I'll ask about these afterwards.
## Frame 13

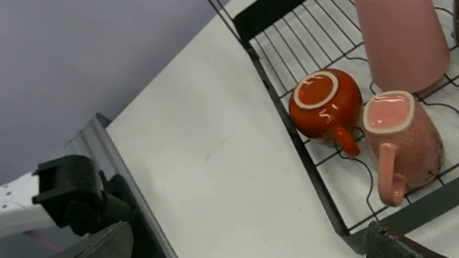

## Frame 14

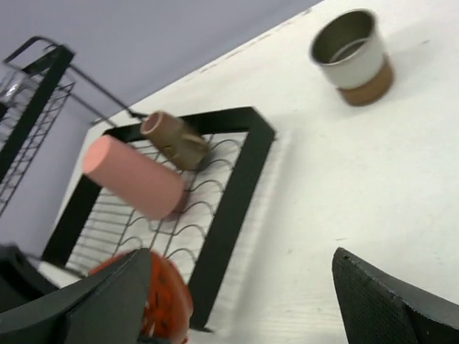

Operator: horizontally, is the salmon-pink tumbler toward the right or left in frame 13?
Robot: right
